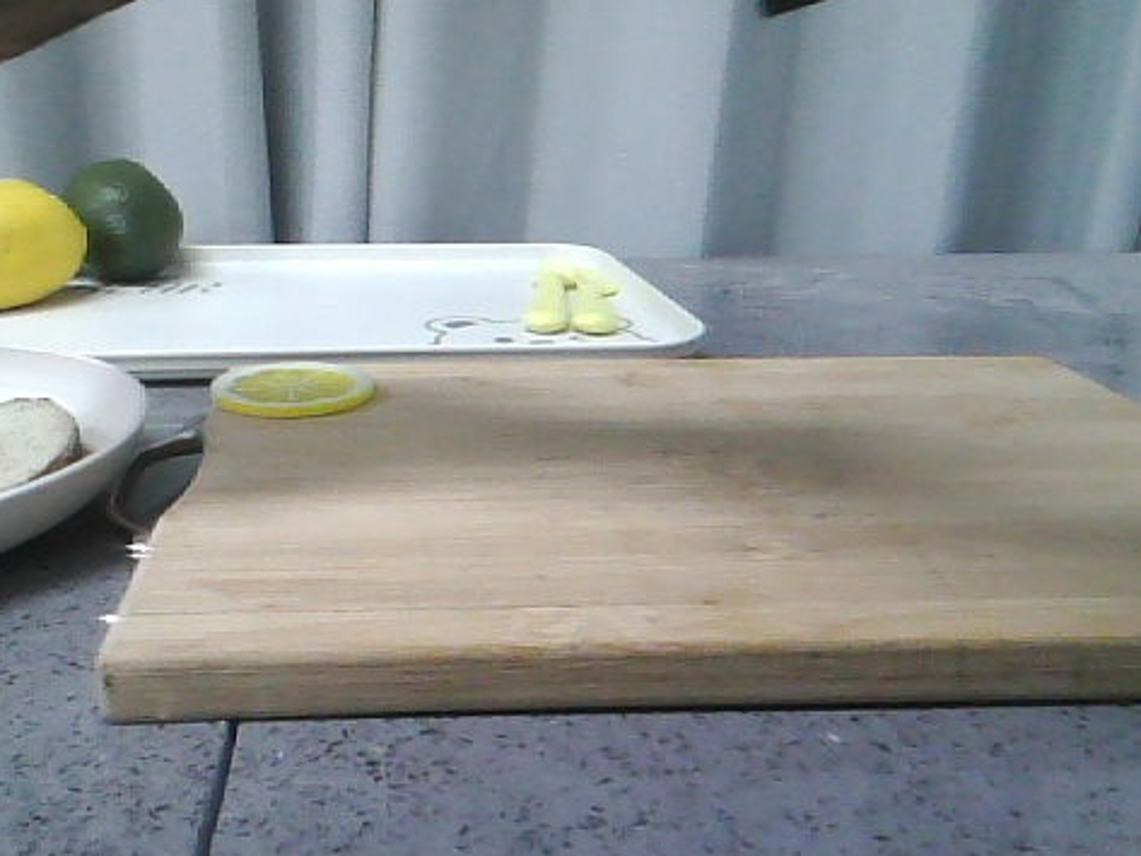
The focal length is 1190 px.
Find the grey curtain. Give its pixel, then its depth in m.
(698, 121), 0.775 m
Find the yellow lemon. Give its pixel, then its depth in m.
(10, 242), 0.590 m
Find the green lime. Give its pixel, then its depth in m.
(136, 227), 0.652 m
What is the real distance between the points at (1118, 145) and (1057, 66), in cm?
8.7
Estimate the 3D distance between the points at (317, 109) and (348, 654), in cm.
59.1
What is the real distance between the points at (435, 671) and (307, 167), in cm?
59.7
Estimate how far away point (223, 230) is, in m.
0.773
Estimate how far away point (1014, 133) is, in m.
0.869
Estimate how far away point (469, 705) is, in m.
0.258
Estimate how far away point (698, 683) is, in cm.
25.8
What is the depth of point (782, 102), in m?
0.843
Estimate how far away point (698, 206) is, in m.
0.796
